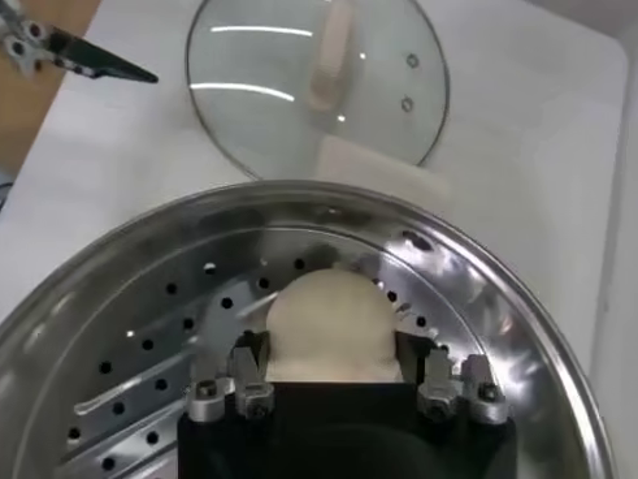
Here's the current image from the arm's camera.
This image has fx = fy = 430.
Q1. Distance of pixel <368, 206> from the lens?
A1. 10.1 in

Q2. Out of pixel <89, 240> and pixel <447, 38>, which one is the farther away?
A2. pixel <447, 38>

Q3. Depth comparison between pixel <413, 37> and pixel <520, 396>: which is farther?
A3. pixel <413, 37>

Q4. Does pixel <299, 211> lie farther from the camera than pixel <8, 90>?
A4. no

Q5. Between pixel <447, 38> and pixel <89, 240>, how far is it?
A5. 17.1 in

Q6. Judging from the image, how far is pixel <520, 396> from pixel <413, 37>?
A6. 15.2 in

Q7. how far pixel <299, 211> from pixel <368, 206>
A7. 1.7 in

